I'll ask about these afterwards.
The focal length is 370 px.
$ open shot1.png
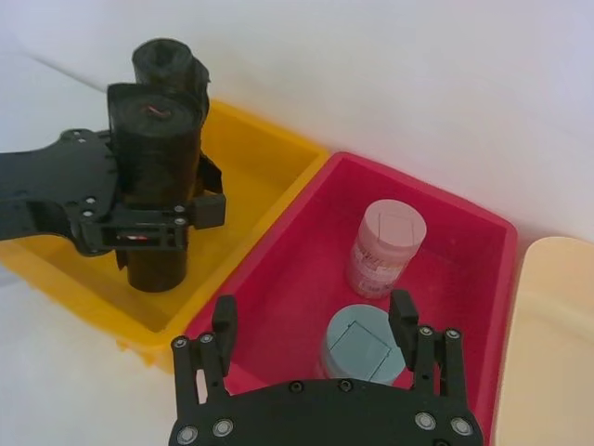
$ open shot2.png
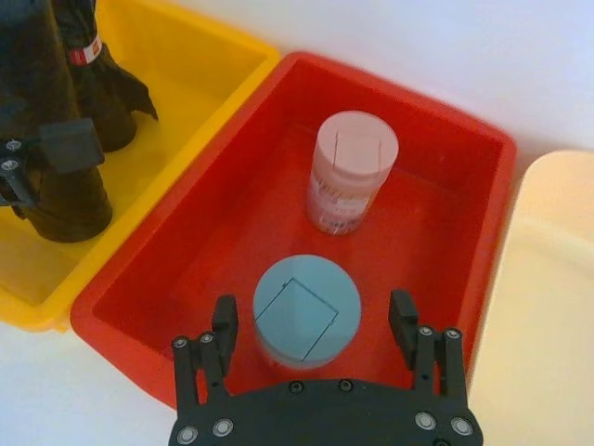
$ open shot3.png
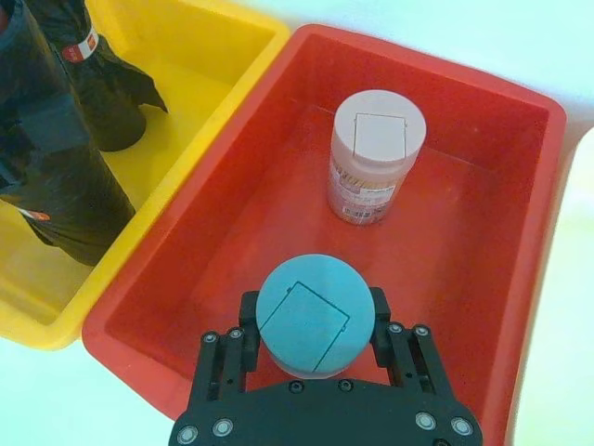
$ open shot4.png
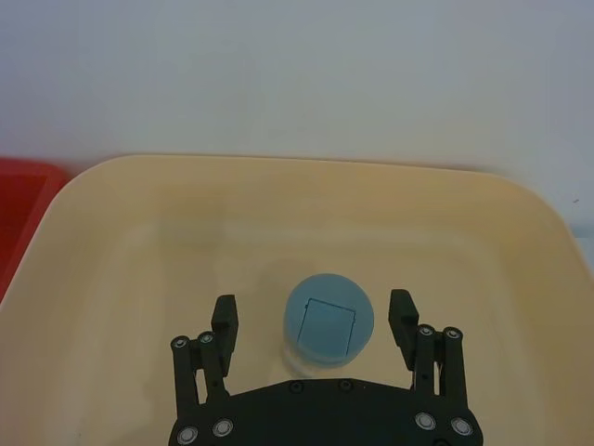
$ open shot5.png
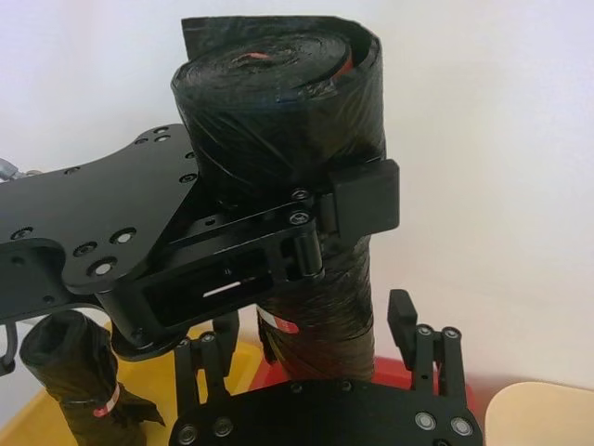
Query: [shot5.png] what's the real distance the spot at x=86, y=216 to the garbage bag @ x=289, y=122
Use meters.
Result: About 0.058 metres
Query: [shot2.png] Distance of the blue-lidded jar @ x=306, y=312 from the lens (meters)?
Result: About 0.165 metres
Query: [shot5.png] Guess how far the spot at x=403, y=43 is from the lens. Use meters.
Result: About 0.212 metres
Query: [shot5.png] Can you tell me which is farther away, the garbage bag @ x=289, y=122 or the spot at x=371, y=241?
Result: The spot at x=371, y=241
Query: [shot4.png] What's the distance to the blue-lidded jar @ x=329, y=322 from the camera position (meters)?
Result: About 0.191 metres
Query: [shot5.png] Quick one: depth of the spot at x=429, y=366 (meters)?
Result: About 0.134 metres
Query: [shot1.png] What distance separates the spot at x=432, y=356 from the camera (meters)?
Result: About 0.137 metres
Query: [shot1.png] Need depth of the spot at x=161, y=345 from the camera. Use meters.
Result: About 0.212 metres
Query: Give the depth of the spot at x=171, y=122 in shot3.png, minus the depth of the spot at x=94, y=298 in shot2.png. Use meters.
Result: 0.131 metres
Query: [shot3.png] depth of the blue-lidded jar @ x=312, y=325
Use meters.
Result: About 0.148 metres
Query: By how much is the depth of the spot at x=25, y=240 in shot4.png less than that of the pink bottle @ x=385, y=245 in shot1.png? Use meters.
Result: 0.050 metres
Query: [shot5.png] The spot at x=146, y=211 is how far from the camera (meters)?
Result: About 0.089 metres
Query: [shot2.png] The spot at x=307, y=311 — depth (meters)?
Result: About 0.165 metres
